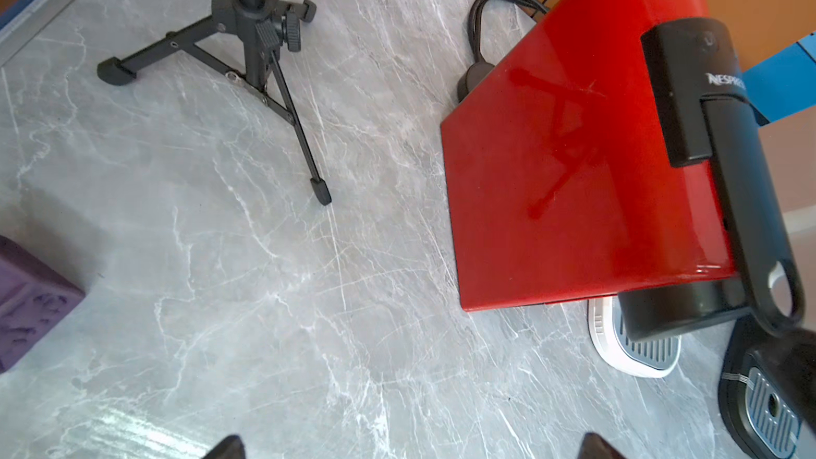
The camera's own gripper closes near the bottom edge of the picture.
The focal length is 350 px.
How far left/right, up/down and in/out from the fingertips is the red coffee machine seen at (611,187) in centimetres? 10.9 cm to the right, 3.2 cm up and 12.6 cm forward to reach the red coffee machine seen at (611,187).
